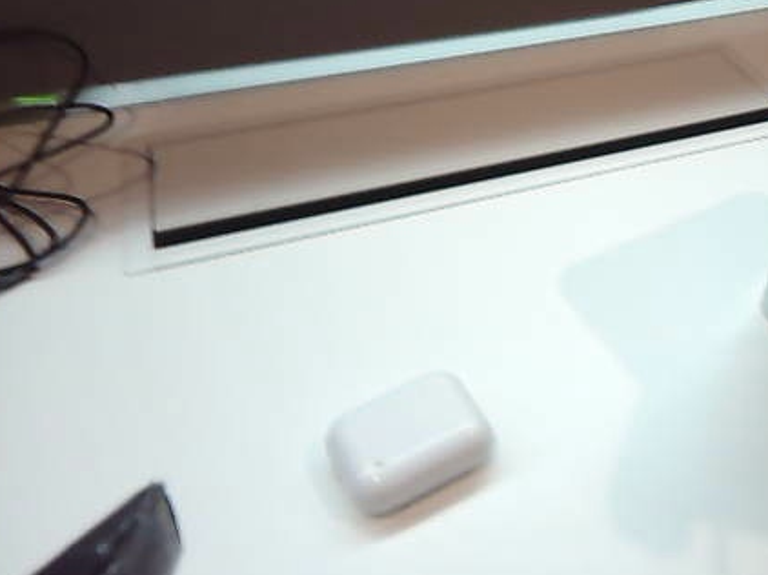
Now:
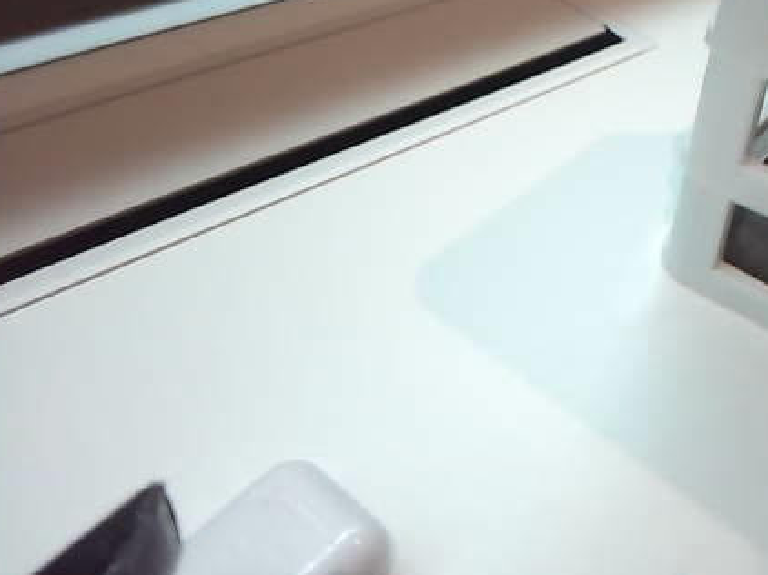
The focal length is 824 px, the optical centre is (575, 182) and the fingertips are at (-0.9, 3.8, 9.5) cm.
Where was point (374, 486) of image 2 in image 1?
[494, 407]
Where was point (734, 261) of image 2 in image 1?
out of view
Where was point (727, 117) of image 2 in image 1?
out of view
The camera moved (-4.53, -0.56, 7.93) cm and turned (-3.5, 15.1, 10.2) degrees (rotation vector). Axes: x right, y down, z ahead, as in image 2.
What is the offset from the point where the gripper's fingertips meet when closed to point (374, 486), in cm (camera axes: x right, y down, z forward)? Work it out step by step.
Same point in image 1: (494, 407)
Lens distortion: small
Corrected for the turn = (494, 407) rotated by (3.5, -15.1, -10.2) degrees = (308, 396)
Shift in y = 396 - 486 = -90 px
Pixels from centre = 396 - 182 = 214 px
Depth = (focal length × move down - pixels from centre × move ahead) / shift = (824 × (-0.56) - 214 × 7.93) / (-90) = (-461.44 - 1697.02) / (-90) = -2158.46 / (-90) = 24.0 cm
Right of the camera = (x - centre x) × depth / focal length = (374 - 575) × 24.0 / 824 = -5.9 cm
Down from the camera = (y - centre y) × depth / focal length = (486 - 182) × 24.0 / 824 = 8.9 cm
From the fingertips = (right, down, depth) - fingertips = (-5.9, 8.9, 24.0) - (-0.9, 3.8, 9.5) = (-5.0, 5.1, 14.5) cm
Between the fingers? no
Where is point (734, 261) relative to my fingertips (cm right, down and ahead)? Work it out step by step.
Same point in image 1: out of view, so can't triangulate
Depth ≈ 30.8 cm
Right of the camera = (x - centre x) × depth / focal length = (734 - 575) × 30.8 / 824 = 5.9 cm
Down from the camera = (y - centre y) × depth / focal length = (261 - 182) × 30.8 / 824 = 3.0 cm
From the fingertips = (right, down, depth) - fingertips = (5.9, 3.0, 30.8) - (-0.9, 3.8, 9.5) = (6.8, -0.8, 21.3) cm
Between the fingers? no
